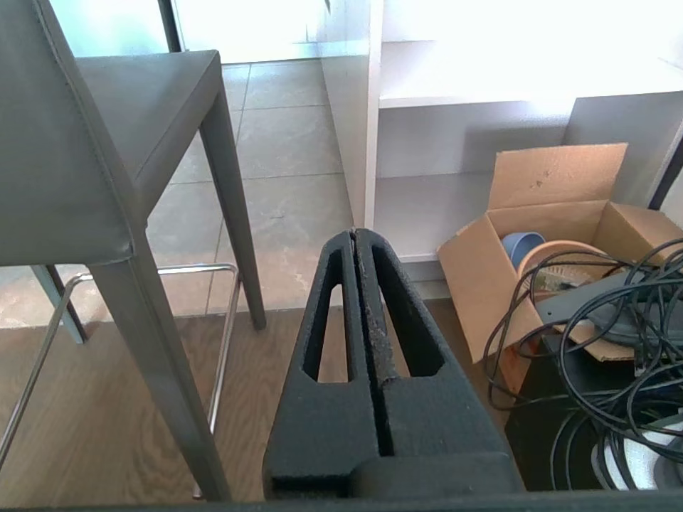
- Could you estimate how far the surface at [371, 38] is from the camera? Report lengths in centimetres. Round it.
- 69 cm
- Tell me how far into the scene the surface at [406, 120] sits, measured from the camera. Report lengths in centimetres. Round it.
- 114 cm
- Depth estimate for the surface at [602, 84], please. Report lengths in centimetres. Round it.
- 79 cm
- Which one is closer up, the surface at [74, 135] or the surface at [336, 205]?
- the surface at [74, 135]
- distance from the surface at [371, 38] to the surface at [406, 120]? Report lengths in centimetres. Round it.
- 46 cm
- Please report the distance between the lens and the surface at [44, 203]. Report lengths in centimetres. Round it.
- 30 cm
